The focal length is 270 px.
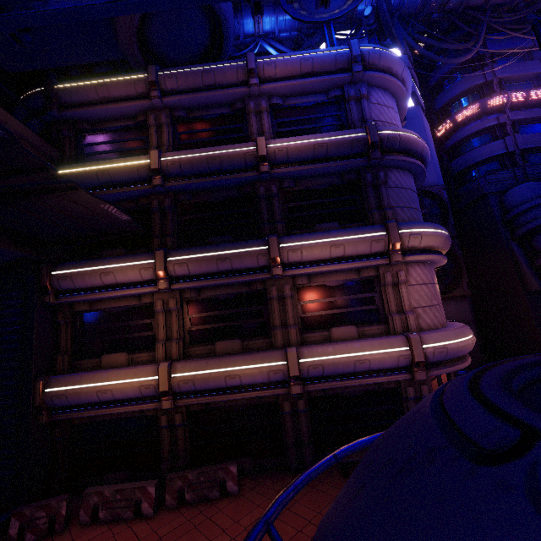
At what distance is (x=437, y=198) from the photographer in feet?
66.9

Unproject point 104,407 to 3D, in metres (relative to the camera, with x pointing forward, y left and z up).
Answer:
(10.84, 6.65, -5.47)

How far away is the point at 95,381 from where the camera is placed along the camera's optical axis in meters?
10.6

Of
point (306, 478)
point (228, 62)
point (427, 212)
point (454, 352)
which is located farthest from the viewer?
point (427, 212)

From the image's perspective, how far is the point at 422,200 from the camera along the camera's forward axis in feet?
66.9

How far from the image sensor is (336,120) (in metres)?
13.8

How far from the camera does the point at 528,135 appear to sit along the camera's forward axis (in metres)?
24.7

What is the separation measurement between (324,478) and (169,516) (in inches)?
211

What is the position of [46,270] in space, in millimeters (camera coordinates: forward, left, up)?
(11391, 9415, -18)

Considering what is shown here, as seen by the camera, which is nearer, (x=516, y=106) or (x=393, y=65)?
(x=393, y=65)

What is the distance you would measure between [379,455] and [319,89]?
1573 centimetres

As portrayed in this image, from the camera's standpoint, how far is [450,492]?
52.5 inches

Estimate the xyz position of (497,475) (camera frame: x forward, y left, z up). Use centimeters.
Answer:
(124, -104, -94)

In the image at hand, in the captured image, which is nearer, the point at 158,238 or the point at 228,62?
the point at 158,238

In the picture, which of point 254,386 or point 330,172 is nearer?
point 254,386

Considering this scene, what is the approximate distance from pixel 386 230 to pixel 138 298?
446 inches

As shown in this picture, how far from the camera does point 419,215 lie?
43.9ft

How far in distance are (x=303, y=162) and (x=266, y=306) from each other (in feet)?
22.4

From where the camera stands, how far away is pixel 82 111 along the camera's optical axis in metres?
13.3

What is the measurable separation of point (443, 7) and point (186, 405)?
36.1 meters

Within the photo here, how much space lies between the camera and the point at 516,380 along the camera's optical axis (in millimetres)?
2346

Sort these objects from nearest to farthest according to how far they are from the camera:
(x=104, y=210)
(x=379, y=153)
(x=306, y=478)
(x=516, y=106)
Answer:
(x=306, y=478) < (x=104, y=210) < (x=379, y=153) < (x=516, y=106)

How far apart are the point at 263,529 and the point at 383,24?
20108 millimetres
